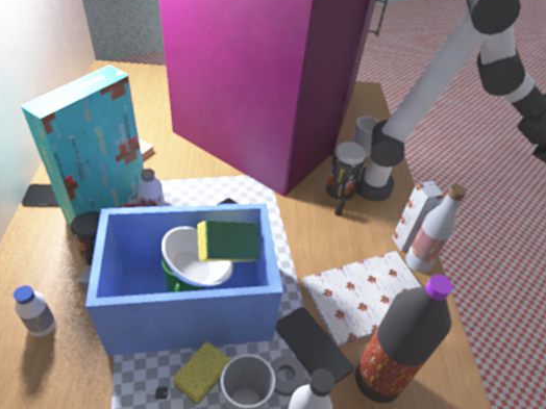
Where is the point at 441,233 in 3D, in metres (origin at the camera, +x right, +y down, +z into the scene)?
(0.338, 0.059, 0.876)

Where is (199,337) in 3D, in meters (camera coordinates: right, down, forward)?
(-0.131, 0.238, 0.779)

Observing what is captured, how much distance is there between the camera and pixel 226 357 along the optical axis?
0.763 metres

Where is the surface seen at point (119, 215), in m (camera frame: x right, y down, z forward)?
(-0.277, 0.021, 0.795)

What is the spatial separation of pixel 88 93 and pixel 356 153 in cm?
58.1

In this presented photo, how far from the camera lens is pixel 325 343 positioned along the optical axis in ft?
2.700

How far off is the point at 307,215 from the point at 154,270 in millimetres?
379

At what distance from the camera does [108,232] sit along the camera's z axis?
0.786 metres

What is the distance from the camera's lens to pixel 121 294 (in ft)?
2.841

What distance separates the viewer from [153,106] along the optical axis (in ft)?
4.317

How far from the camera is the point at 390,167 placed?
40.90 inches

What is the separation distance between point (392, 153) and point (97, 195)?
66.2 centimetres

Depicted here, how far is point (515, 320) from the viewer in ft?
6.295

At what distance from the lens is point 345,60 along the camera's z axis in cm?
99.4

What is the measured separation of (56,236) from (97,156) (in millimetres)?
207

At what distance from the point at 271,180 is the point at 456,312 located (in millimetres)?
517

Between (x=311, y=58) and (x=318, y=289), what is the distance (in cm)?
46.1

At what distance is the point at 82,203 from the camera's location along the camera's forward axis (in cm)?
92.6
